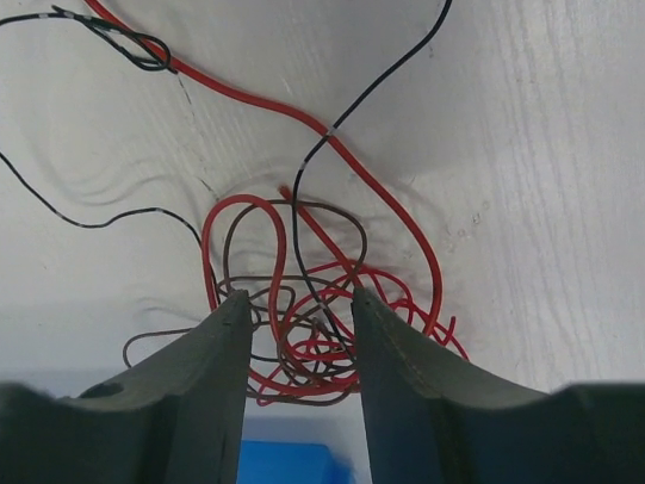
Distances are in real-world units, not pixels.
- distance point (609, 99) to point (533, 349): 4.3 inches
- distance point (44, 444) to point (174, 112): 6.3 inches
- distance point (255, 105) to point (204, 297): 4.1 inches
